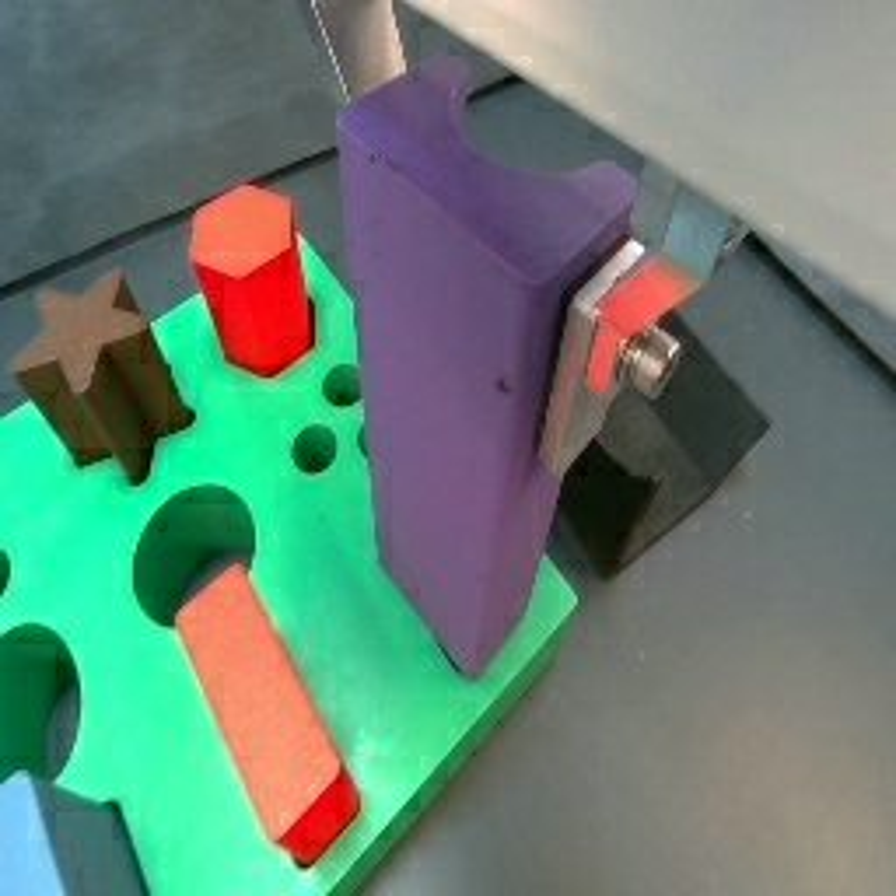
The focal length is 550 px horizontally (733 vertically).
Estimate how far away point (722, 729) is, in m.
0.26
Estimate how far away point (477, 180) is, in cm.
11.7
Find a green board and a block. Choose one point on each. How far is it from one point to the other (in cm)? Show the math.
Green board: pixel (271, 470), depth ≈ 25.7 cm
Block: pixel (243, 253), depth ≈ 24.5 cm
Gap across the image ≈ 7.4 cm
Depth gap = 25.7 - 24.5 = 1.2 cm
Straight-line distance = sqrt(gap across the image^2 + depth gap^2) = sqrt(7.4^2 + 1.2^2) = 7.5 cm
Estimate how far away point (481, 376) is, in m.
0.12
